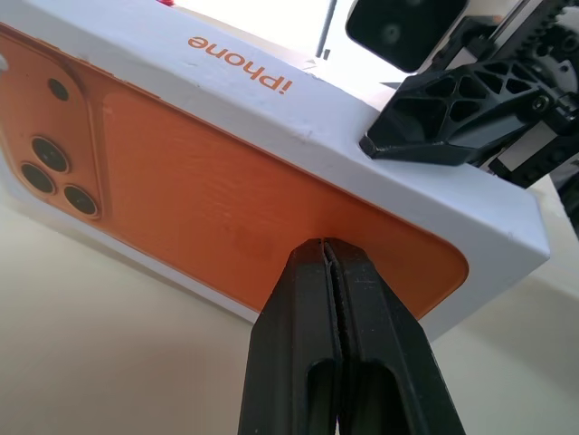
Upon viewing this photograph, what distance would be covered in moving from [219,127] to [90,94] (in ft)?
0.137

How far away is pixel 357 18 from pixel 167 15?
96 mm

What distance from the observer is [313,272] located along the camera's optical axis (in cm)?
7.7

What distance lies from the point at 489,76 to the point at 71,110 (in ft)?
0.422

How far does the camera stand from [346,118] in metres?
0.094

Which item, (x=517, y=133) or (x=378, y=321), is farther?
(x=517, y=133)

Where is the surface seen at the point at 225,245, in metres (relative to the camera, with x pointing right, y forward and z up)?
(-0.021, 0.120, -0.009)

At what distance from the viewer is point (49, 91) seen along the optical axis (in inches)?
4.18

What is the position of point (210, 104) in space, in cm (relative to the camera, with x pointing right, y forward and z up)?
(-2.0, 8.9, 2.9)

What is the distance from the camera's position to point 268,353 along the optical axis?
0.061m

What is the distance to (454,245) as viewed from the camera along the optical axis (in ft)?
0.299

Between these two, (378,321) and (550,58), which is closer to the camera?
(378,321)

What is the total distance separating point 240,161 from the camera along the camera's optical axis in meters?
0.098

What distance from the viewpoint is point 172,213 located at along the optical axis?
0.395 ft

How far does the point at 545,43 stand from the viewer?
12.8 cm

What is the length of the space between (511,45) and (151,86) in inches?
4.95

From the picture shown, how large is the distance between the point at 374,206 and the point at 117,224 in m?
0.101

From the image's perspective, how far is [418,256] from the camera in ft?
0.318

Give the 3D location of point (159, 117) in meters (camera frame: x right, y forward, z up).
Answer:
(-0.036, 0.098, 0.028)
